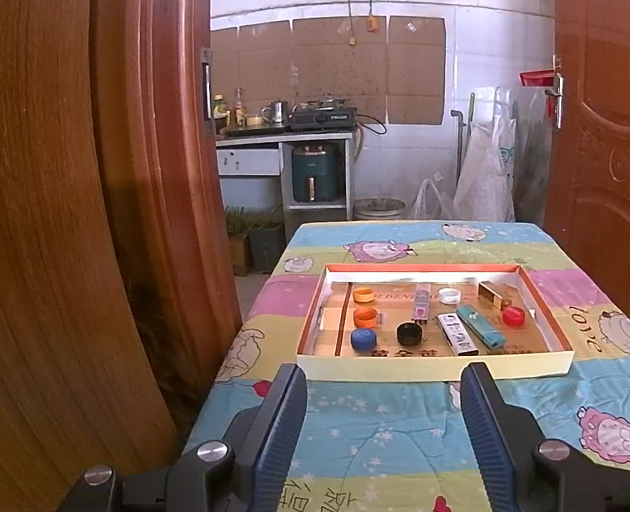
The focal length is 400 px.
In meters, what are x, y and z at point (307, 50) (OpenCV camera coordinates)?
(-0.087, -1.207, 2.165)

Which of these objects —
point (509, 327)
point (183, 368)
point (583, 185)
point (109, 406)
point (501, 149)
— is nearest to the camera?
point (109, 406)

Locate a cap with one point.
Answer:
[362, 339]

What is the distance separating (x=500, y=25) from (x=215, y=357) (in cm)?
240.7

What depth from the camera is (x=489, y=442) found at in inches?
3.21

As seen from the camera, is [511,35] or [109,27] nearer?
[109,27]

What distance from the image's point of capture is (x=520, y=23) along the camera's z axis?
1.892 m

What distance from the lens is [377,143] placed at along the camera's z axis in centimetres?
225.7

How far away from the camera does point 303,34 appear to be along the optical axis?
6.995 feet

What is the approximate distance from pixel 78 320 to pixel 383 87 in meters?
2.257

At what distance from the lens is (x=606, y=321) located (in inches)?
17.42

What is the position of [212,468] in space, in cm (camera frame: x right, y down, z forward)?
(-2.3, 4.3, 7.3)

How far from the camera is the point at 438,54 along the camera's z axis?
6.755ft

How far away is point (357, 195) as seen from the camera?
93.28 inches

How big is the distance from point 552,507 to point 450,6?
2519 mm

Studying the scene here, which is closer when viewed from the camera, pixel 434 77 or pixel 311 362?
pixel 311 362

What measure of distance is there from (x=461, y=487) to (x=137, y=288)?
1.135 ft

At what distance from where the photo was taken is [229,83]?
2295 millimetres
